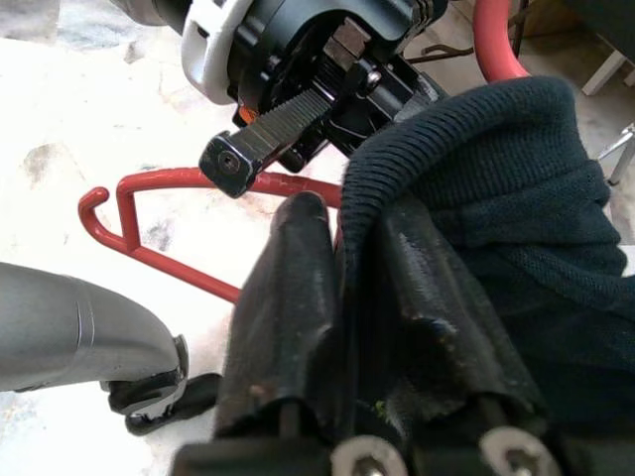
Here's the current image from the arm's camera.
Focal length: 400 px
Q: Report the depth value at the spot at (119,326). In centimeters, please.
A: 36.1
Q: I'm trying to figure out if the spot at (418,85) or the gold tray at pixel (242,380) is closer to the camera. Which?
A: Not found.
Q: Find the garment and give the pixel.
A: (495,199)
